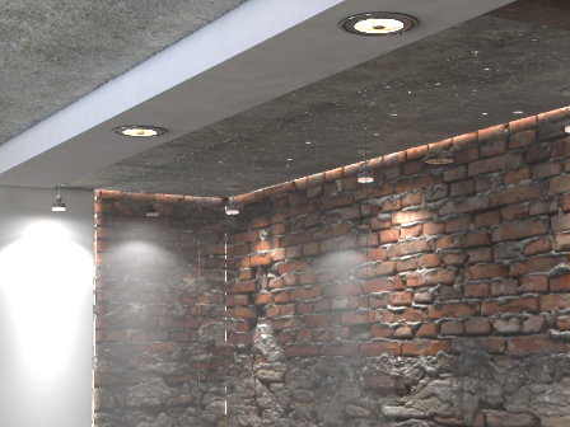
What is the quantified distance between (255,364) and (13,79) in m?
1.65

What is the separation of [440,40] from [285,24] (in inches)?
30.5

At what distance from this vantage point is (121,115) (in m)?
4.04

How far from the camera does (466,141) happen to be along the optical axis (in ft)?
12.2

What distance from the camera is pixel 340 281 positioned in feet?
14.3

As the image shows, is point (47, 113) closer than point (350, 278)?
No

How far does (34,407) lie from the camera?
652 centimetres

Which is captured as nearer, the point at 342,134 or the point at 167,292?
the point at 342,134

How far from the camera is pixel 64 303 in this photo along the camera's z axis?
6671 mm

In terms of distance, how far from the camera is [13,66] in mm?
3906

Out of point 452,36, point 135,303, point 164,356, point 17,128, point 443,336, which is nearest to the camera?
point 452,36

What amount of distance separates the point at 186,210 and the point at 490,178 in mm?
2353

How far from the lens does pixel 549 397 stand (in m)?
3.31

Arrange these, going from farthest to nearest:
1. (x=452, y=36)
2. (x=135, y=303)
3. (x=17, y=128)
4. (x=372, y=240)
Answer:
(x=135, y=303) → (x=17, y=128) → (x=372, y=240) → (x=452, y=36)

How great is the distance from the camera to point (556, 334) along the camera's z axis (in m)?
3.30

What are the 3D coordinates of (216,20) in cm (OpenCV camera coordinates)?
(-20, -57, 335)

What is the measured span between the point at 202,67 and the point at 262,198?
1584 millimetres

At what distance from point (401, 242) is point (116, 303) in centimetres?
280

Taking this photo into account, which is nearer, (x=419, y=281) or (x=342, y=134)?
(x=419, y=281)

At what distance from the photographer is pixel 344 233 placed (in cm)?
435

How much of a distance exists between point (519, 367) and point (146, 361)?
2957 mm

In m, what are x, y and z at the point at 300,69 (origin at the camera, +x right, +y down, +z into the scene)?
(0.05, -0.43, 3.39)

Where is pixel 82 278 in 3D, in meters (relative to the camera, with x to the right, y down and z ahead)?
(-1.21, 0.39, 6.74)
